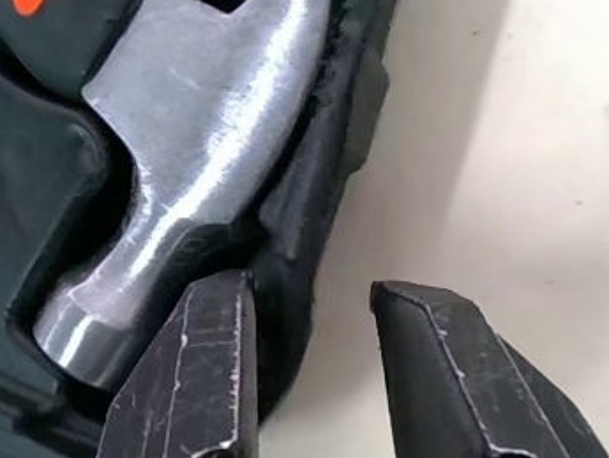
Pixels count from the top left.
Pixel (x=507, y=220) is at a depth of 12 centimetres.
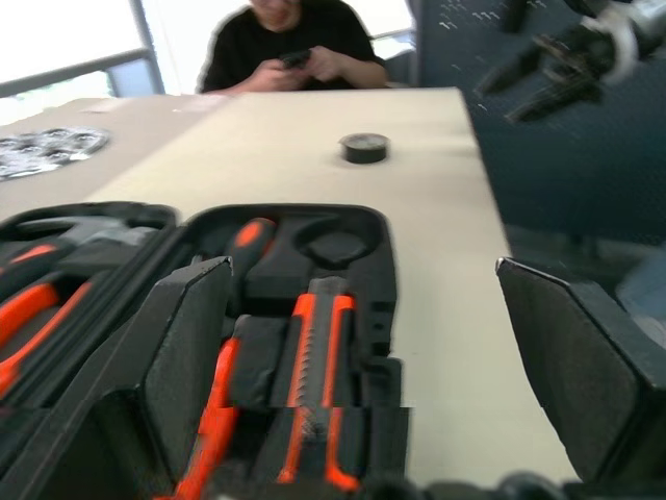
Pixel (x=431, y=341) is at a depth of 21 centimetres.
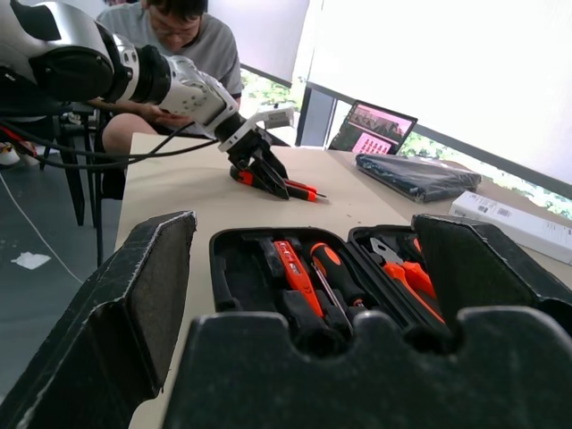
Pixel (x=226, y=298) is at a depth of 27 centimetres.
